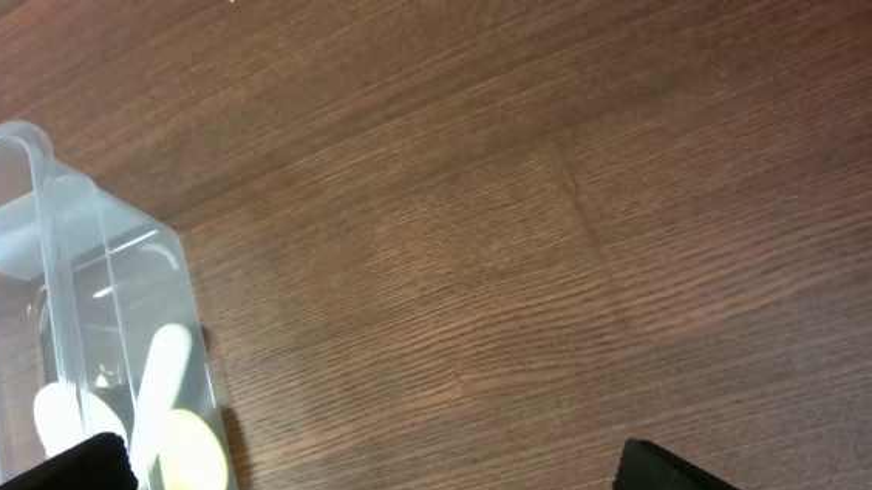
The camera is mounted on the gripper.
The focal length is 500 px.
the pale yellow utensil at pixel [194, 456] ahead of fingertips along the approach axis: 4.2 inches
the pale yellow utensil at pixel [194, 456] lateral side relative to the gripper: left
